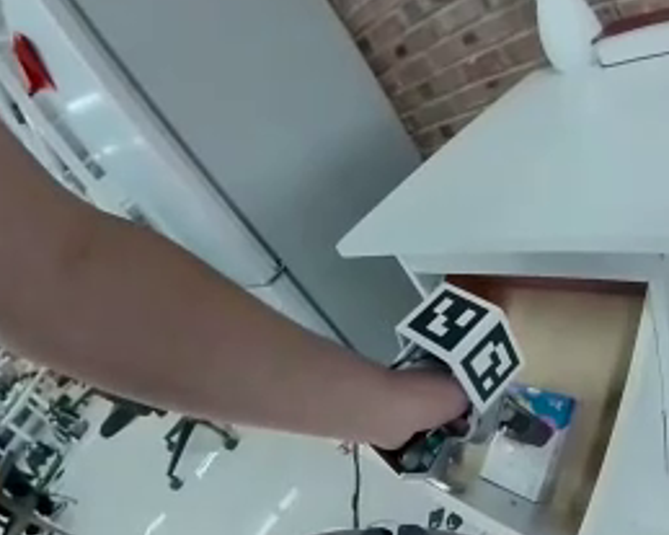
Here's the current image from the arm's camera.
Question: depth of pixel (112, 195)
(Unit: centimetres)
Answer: Maybe 118.3 centimetres.

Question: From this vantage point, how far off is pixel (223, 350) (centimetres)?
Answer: The camera is 23.1 centimetres from pixel (223, 350).

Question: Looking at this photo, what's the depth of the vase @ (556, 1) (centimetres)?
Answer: Roughly 54.0 centimetres from the viewpoint.

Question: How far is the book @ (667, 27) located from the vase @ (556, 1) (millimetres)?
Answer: It comes to 196 millimetres.

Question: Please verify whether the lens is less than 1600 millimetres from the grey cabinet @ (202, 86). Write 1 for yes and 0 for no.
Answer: 1

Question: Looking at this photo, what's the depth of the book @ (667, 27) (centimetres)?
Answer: The book @ (667, 27) sits about 40.2 centimetres away.

